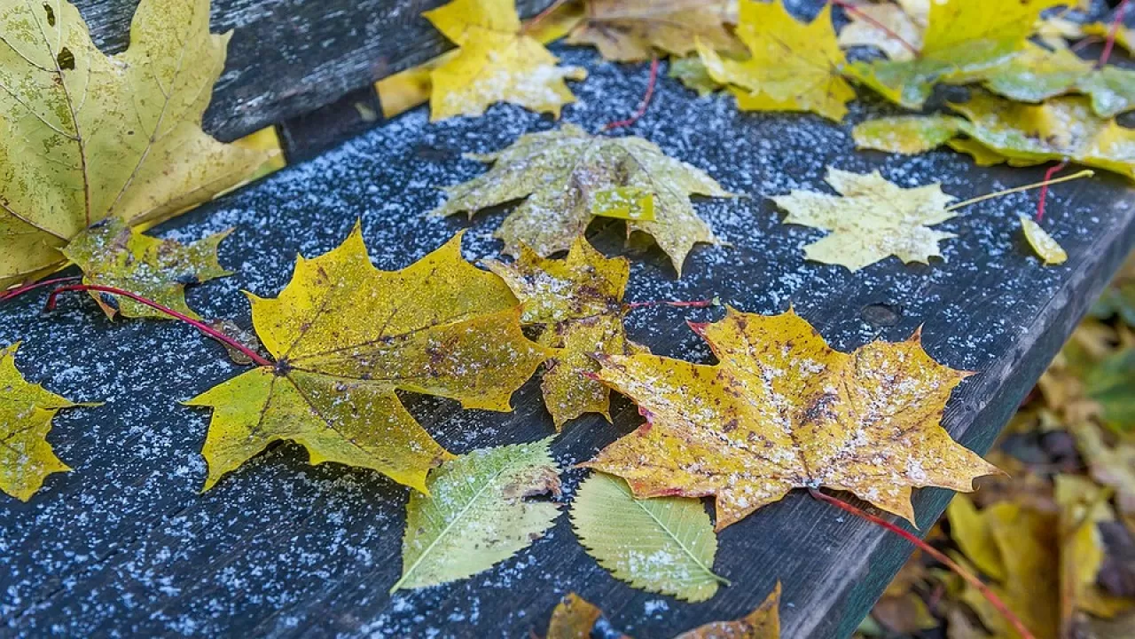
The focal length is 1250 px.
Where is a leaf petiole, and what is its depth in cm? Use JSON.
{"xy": [166, 311], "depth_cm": 40.5}
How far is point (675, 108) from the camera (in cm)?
54.8
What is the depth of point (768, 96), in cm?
53.9
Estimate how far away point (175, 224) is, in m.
0.464
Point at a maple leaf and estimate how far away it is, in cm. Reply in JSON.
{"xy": [786, 421], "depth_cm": 37.2}
